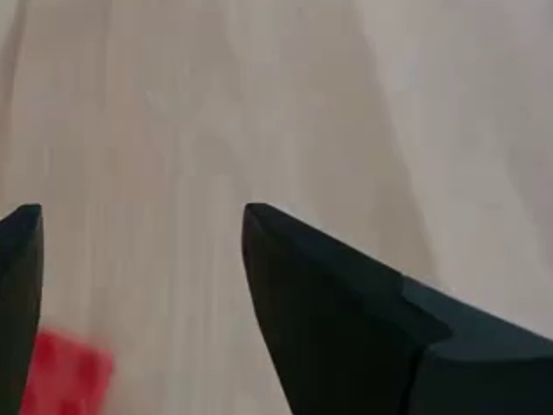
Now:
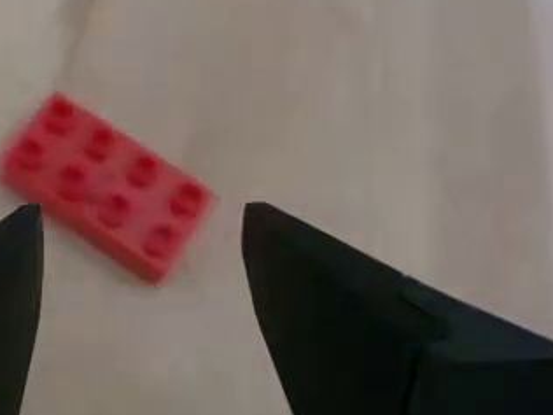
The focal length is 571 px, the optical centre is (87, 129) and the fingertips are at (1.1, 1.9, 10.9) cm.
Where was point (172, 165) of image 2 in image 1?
[70, 338]
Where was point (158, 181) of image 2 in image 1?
[59, 358]
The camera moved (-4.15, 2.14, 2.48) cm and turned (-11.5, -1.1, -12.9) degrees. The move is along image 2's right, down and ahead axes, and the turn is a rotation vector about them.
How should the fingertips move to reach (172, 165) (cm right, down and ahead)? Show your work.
Same point in image 1: (70, 338)
Lens distortion: small
Corrected for the turn = (70, 338) rotated by (11.5, 1.1, 12.9) degrees = (50, 209)
Disparity in x = 50 - 172 = -122 px
Pixels from centre = 50 - 87 = -37 px
Depth = (focal length * move right - pixels from centre * move ahead) / disparity = (571 * (-4.15) - (-37) * 2.48) / (-122) = (-2369.65 - (-91.76)) / (-122) = -2277.89 / (-122) = 18.7 cm
Right of the camera = (x - centre x) * depth / focal length = (172 - 87) * 18.7 / 571 = 2.8 cm
Down from the camera = (y - centre y) * depth / focal length = (165 - 129) * 18.7 / 571 = 1.2 cm
Offset = (right, down, depth) - fingertips = (2.8, 1.2, 18.7) - (1.1, 1.9, 10.9) = (1.7, -0.7, 7.8) cm
Between the fingers? no
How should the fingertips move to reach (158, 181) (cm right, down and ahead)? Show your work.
Same point in image 1: (59, 358)
Lens distortion: small
Corrected for the turn = (59, 358) rotated by (11.5, 1.1, 12.9) degrees = (36, 224)
Disparity in x = 36 - 158 = -122 px
Pixels from centre = 36 - 87 = -51 px
Depth = (focal length * move right - pixels from centre * move ahead) / disparity = (571 * (-4.15) - (-51) * 2.48) / (-122) = (-2369.65 - (-126.48)) / (-122) = -2243.17 / (-122) = 18.4 cm
Right of the camera = (x - centre x) * depth / focal length = (158 - 87) * 18.4 / 571 = 2.3 cm
Down from the camera = (y - centre y) * depth / focal length = (181 - 129) * 18.4 / 571 = 1.7 cm
Offset = (right, down, depth) - fingertips = (2.3, 1.7, 18.4) - (1.1, 1.9, 10.9) = (1.2, -0.2, 7.5) cm
Between the fingers? no
